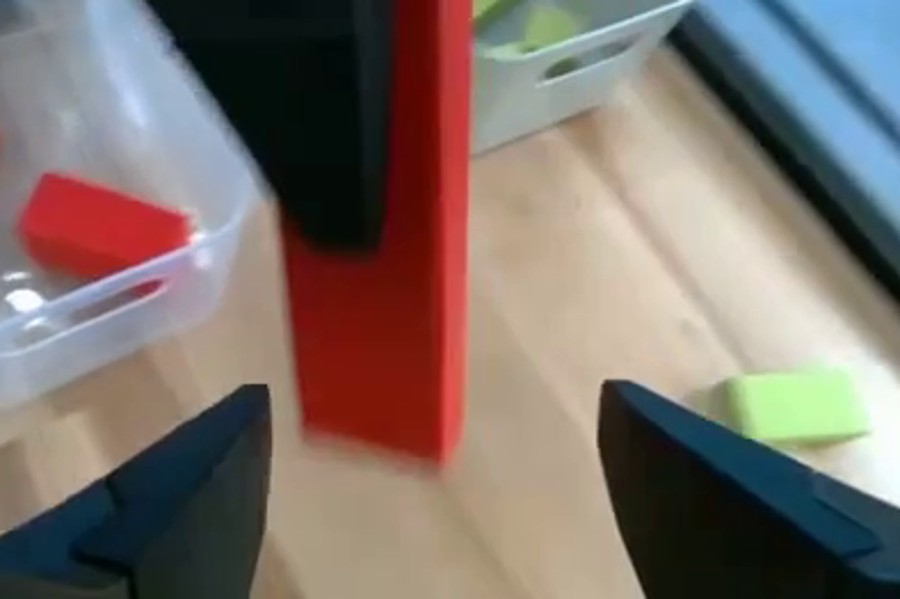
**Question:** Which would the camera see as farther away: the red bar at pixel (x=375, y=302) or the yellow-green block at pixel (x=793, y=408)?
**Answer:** yellow-green block

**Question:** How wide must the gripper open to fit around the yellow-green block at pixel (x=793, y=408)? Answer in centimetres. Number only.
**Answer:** 3.0

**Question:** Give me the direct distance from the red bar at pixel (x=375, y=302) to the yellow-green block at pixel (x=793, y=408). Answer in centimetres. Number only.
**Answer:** 26.2

